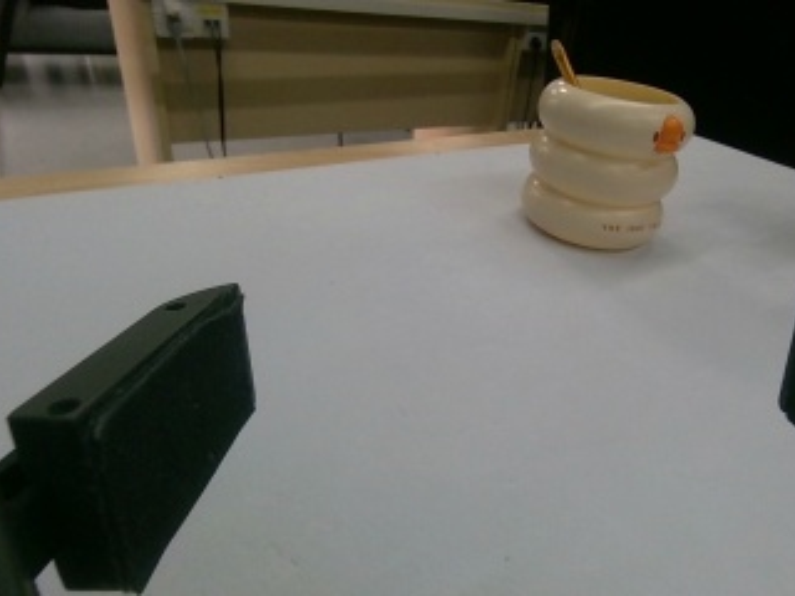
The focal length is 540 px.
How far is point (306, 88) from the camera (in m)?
1.565
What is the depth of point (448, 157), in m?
0.509
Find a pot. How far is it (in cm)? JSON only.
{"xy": [604, 160], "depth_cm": 34.0}
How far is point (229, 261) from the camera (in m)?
0.302
